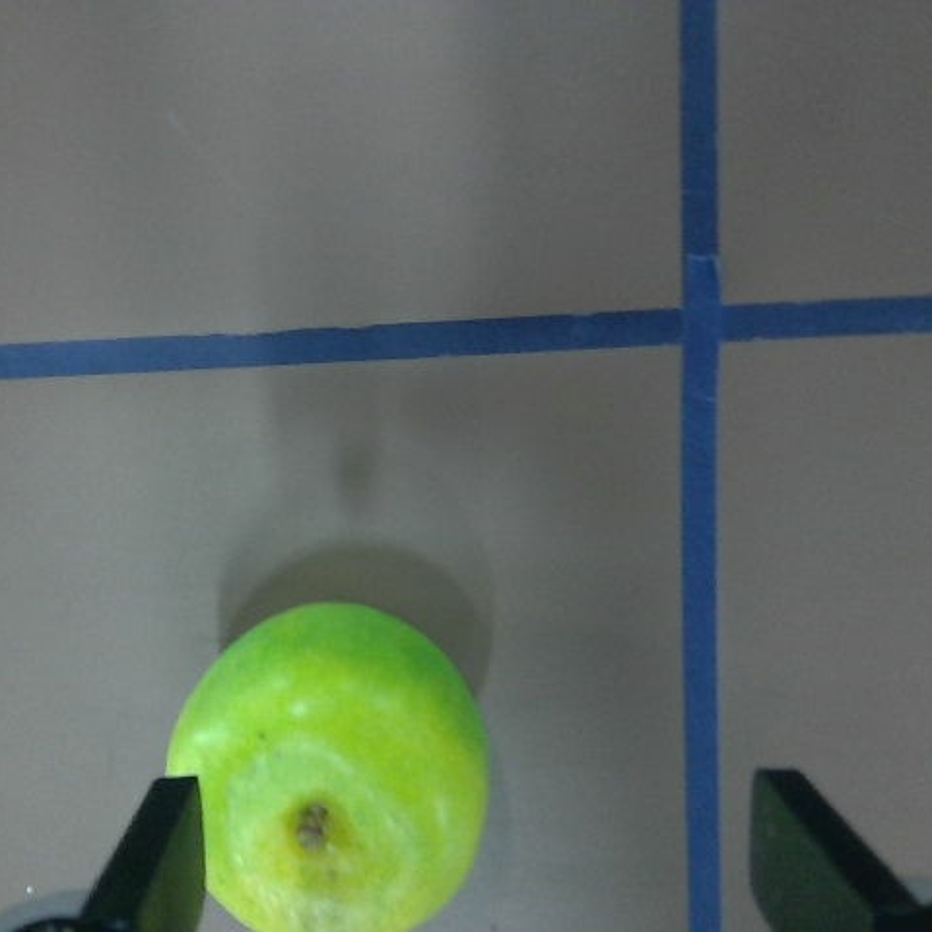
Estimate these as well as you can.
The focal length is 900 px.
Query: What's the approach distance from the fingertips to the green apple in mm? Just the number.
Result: 47
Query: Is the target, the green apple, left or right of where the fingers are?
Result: left
